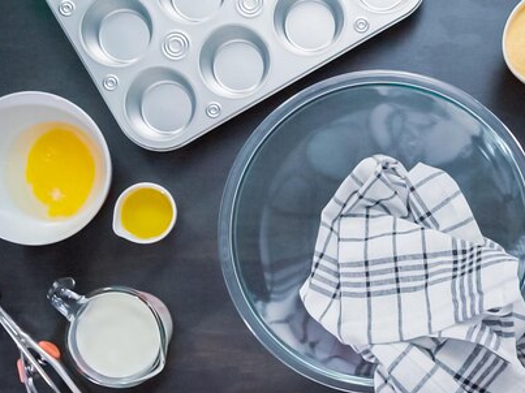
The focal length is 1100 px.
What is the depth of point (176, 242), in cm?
98.6
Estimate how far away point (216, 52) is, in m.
0.998
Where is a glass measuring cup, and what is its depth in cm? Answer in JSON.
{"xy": [113, 332], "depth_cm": 96.7}
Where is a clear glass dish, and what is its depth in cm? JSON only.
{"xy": [315, 173], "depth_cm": 97.4}
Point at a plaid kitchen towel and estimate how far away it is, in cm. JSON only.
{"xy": [429, 302], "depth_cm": 90.8}
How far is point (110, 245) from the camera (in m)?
0.991
